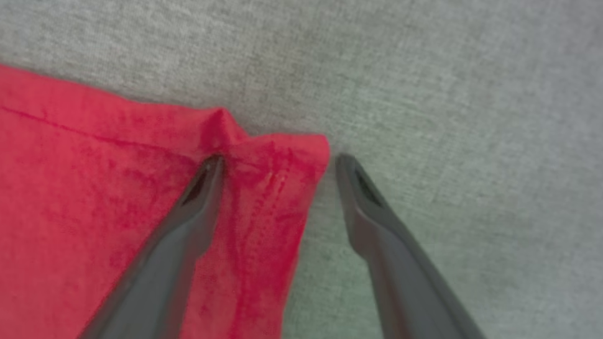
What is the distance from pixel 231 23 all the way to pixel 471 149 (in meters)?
0.089

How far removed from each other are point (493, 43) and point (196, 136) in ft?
0.322

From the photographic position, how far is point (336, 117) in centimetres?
9.4

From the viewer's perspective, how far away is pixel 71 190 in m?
0.083

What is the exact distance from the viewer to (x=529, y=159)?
115mm

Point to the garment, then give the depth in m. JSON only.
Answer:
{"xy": [32, 205], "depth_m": 0.081}

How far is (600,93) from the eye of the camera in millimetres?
114

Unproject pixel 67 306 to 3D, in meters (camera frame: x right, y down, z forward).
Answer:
(-0.076, 0.045, 0.093)

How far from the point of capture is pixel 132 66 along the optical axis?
0.077 meters

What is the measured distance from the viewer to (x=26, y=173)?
0.256ft

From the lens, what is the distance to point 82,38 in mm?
72

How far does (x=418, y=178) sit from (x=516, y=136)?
39 mm

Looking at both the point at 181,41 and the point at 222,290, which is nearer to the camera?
the point at 181,41

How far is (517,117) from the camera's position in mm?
109

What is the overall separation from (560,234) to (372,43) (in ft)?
0.370

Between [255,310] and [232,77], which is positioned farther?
[255,310]

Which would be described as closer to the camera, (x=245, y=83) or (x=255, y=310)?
(x=245, y=83)

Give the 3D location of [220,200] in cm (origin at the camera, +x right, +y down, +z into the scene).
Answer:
(-2.5, 0.9, 9.1)
